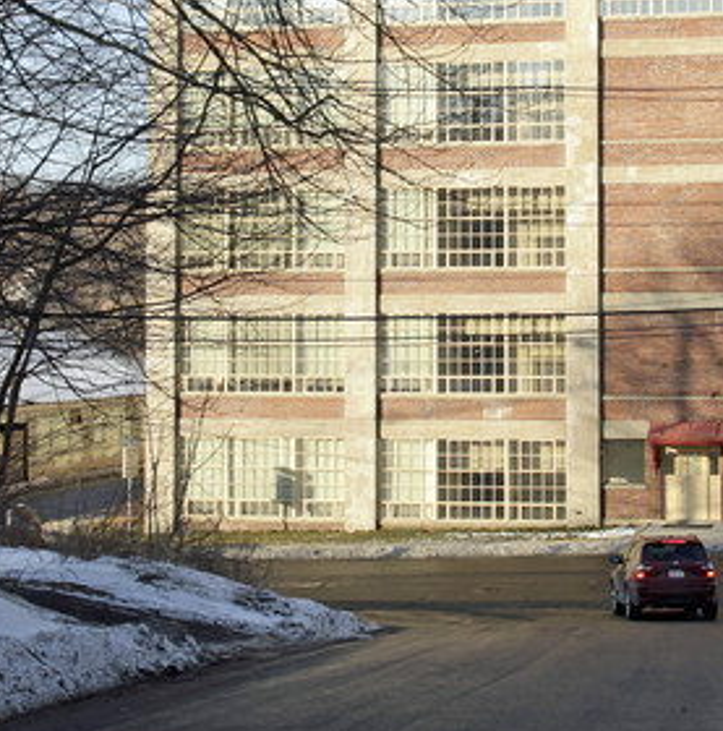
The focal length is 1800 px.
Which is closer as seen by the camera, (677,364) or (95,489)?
(95,489)

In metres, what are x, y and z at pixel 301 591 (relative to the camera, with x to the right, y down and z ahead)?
(-1.27, 4.84, 39.33)

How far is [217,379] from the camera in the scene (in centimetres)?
5624

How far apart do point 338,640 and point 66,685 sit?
9.37 m

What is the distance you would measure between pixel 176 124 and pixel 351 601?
73.7ft

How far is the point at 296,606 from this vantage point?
25381 mm

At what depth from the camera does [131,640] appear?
17.0 meters

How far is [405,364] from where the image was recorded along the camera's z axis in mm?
55291

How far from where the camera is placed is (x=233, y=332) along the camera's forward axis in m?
53.1

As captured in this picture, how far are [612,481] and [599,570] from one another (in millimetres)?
9904

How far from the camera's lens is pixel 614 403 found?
176ft

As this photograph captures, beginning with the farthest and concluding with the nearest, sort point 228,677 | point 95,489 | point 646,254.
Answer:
point 646,254 > point 95,489 > point 228,677

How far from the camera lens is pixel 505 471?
55.1 metres

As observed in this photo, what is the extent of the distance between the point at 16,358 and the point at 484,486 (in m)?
38.2

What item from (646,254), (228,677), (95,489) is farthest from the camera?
(646,254)

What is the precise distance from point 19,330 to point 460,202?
131 ft

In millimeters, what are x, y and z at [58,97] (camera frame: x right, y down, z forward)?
(-2267, -2011, 13564)

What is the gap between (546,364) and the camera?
54114 mm

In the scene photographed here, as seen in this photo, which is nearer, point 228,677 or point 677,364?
point 228,677

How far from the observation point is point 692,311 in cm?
5295

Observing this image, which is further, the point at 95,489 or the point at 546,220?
the point at 546,220

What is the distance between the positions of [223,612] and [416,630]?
455cm

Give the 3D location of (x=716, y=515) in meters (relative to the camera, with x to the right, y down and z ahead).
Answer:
(10.65, 4.50, 53.69)
